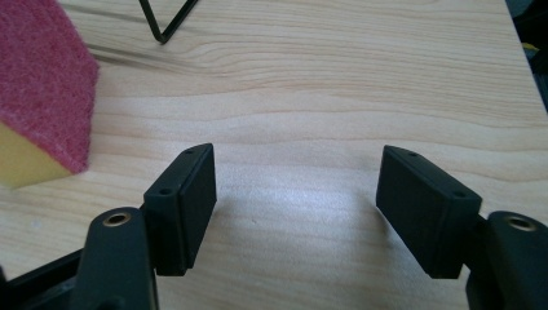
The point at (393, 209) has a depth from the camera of 3.3 inches.
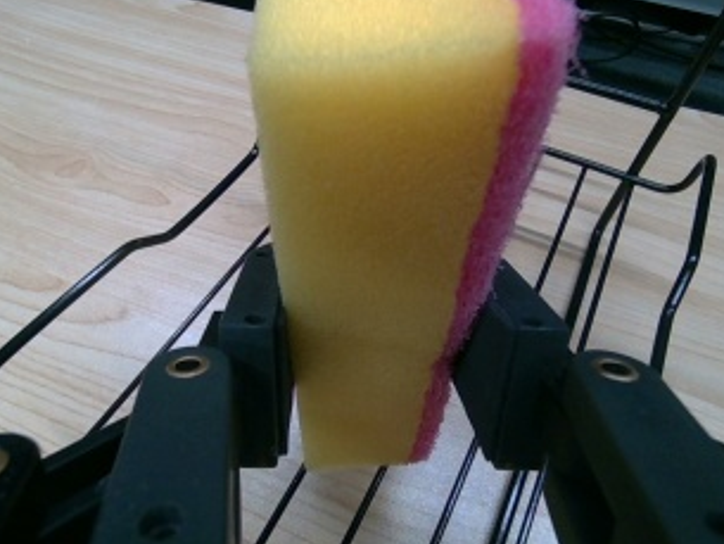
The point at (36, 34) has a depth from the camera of 12.8 inches.
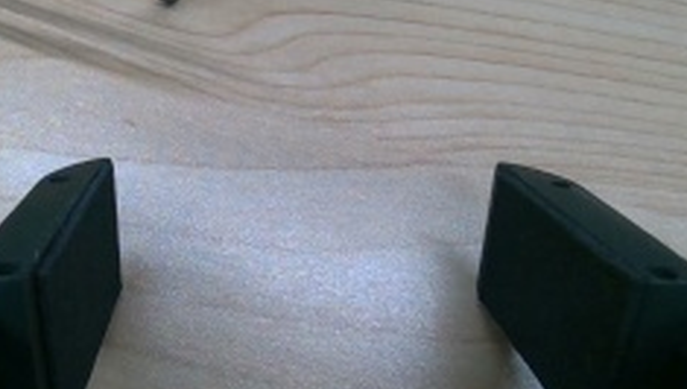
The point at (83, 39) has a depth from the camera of 4.9 inches.
